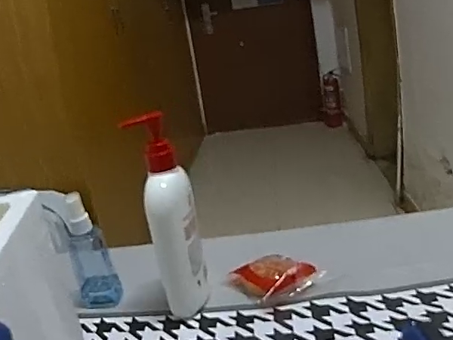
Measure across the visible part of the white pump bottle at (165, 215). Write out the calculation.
Actual size ≈ 5.0 cm
Endpoints: (146, 221), (196, 208)
Apparent size = √((196 − 146)² + (221 − 208)²) = 52 px
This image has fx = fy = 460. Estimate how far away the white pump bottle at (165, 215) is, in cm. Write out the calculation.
Depth = focal length × actual size / apparent size = 460 × 5.0 / 52 = 44.2 cm
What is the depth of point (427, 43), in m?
1.515
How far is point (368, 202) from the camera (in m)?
2.319
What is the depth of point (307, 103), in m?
3.851
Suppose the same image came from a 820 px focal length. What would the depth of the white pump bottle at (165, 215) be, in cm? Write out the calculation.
Depth = focal length × actual size / apparent size = 820 × 5.0 / 52 = 78.8 cm
